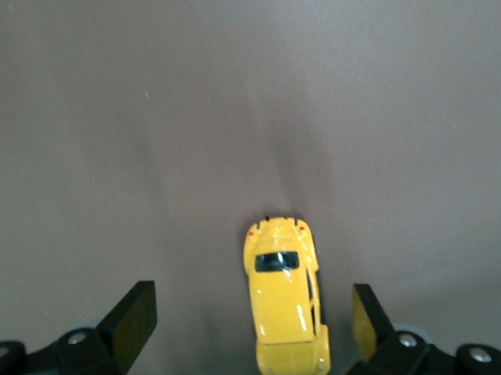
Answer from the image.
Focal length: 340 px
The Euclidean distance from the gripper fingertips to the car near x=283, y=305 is 3.7cm.
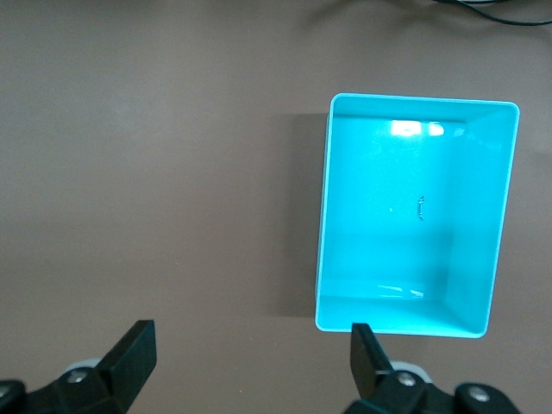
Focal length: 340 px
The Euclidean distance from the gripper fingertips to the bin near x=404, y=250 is 44.1cm.
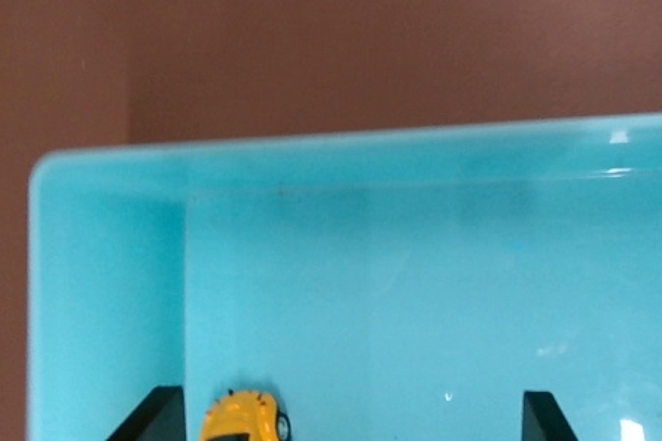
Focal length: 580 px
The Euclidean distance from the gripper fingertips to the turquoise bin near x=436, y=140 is 10.9cm.
